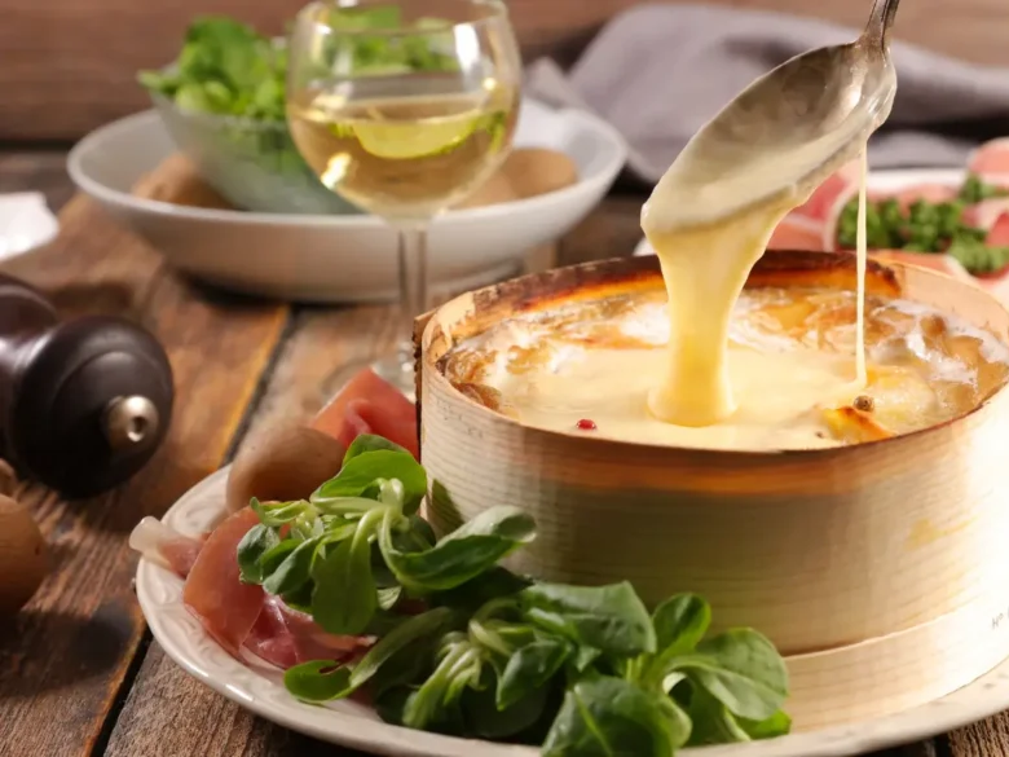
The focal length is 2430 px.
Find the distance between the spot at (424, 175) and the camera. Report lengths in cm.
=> 86.1 cm.
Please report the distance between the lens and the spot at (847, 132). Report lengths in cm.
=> 62.4 cm.
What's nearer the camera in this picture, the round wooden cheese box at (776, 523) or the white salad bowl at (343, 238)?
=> The round wooden cheese box.
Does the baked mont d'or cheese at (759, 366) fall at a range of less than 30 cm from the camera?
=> Nope.
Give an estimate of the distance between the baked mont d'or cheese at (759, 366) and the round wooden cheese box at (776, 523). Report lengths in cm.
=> 8.6 cm.
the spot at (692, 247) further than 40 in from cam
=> Nope.
